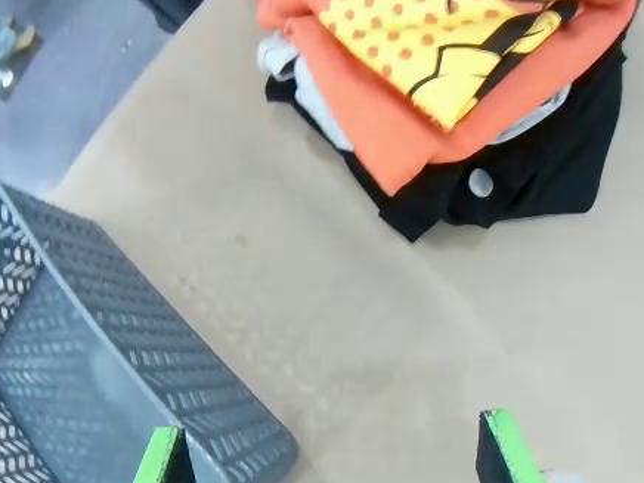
### What distance separates the small white button near x=479, y=180 from the camera? (Unit: cm) Answer in JSON.
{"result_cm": 29.2}

### What's the distance from my viewpoint to point x=634, y=396? (Unit: cm) Answer in JSON.
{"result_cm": 30.3}

### Say whether point x=619, y=395 is located less than 70 cm from the camera that shot this. Answer in JSON.
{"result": true}

### If I'm looking through this camera, how far away is point x=542, y=368? (Unit: cm) Answer in JSON.
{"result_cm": 32.4}

